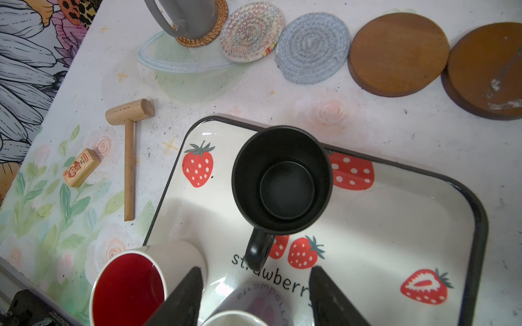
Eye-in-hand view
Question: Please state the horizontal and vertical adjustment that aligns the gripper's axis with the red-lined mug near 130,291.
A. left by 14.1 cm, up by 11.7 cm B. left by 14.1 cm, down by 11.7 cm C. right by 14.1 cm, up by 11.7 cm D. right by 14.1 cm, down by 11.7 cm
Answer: B

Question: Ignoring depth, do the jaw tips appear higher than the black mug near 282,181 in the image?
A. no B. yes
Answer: A

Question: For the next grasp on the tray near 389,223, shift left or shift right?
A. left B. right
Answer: B

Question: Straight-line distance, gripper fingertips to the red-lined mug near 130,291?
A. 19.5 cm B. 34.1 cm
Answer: A

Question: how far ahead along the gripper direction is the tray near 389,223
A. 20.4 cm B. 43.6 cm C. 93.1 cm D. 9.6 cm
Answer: D

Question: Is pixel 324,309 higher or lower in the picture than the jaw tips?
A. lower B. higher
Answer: A

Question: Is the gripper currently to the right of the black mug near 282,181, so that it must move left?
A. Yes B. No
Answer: B

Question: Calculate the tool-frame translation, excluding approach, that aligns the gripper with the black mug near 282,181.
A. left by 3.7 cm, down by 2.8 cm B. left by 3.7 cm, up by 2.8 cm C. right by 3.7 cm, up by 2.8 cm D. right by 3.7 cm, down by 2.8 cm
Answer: D

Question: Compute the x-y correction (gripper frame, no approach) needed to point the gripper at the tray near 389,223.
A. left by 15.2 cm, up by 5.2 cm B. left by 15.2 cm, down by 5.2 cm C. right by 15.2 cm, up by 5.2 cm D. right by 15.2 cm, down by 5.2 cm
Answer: D

